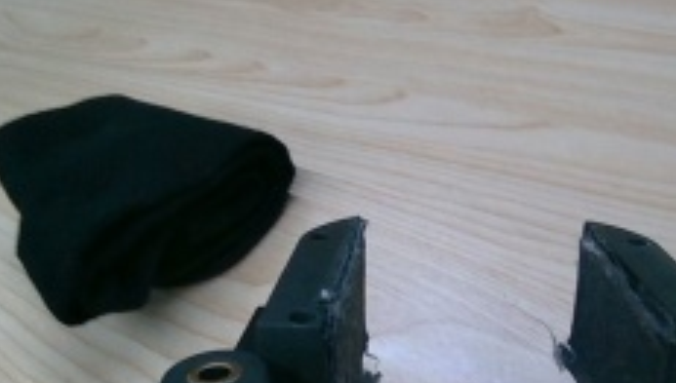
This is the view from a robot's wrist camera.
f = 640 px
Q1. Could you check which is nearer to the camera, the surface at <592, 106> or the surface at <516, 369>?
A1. the surface at <516, 369>

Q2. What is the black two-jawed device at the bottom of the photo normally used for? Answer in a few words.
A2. Grasping and picking up objects

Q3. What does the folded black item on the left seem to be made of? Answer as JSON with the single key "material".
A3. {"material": "fabric"}

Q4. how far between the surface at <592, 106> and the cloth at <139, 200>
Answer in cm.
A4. about 16.6 centimetres

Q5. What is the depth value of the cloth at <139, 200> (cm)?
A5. about 20.4 centimetres

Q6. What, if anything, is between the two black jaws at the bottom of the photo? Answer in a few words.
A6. Nothing, they are empty

